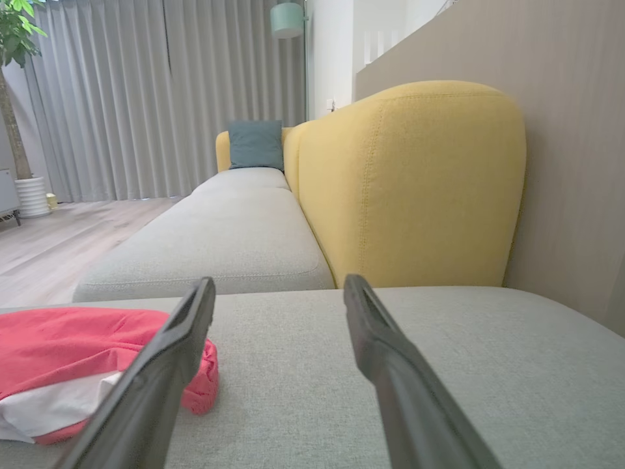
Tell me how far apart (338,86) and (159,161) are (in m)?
2.388

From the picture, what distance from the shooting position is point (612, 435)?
0.790 feet

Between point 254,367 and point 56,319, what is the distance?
228 millimetres

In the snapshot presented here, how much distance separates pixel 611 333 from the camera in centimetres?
41.0

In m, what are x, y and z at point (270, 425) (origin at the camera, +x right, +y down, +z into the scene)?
(-0.032, 0.148, 0.236)

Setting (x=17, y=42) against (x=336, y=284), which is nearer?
(x=336, y=284)

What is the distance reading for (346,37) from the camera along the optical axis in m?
1.910

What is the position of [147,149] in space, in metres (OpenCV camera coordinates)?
(-1.870, -0.970, 3.523)

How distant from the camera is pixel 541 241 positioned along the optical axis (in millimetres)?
599

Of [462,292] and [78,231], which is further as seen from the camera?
[78,231]

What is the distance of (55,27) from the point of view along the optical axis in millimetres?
3081

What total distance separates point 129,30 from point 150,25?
222 millimetres

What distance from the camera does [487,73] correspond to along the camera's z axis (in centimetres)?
74.2

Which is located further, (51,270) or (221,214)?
(51,270)

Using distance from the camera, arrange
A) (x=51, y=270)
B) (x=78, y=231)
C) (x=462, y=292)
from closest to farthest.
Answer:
1. (x=462, y=292)
2. (x=51, y=270)
3. (x=78, y=231)

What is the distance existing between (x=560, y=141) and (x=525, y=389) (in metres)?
0.455

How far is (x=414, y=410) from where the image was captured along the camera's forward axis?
6.4cm

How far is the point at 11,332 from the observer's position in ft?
1.003

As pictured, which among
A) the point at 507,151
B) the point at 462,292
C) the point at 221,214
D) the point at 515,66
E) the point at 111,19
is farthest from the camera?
the point at 111,19

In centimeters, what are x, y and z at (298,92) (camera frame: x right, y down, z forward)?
(-16.4, -155.6, 364.7)

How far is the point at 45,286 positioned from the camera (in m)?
1.351

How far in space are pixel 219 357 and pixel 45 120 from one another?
4.327 m

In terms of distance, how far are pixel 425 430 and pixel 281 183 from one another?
74.78 inches
